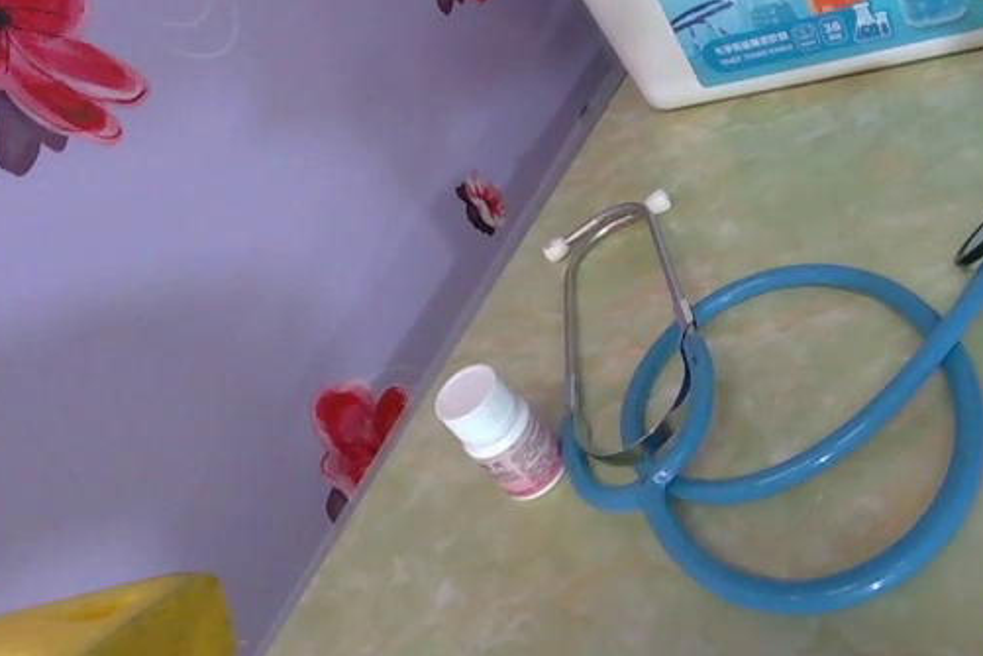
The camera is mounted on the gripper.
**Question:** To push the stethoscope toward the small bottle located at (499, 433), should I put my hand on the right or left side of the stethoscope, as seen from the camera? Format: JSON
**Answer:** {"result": "right"}

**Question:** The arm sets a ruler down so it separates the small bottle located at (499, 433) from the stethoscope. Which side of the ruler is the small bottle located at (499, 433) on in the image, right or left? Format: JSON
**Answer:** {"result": "left"}

